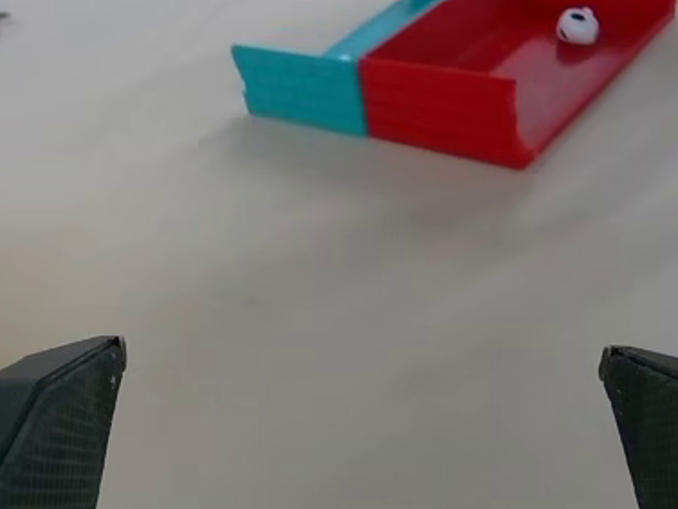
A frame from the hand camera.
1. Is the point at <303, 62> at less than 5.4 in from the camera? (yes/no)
no
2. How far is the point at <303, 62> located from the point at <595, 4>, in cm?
approximately 15.5 cm
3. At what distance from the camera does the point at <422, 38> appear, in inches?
approximately 13.3 in
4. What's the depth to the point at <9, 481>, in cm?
approximately 6.2 cm
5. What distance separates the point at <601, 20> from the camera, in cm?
approximately 36.7 cm
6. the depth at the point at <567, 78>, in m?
approximately 0.329 m
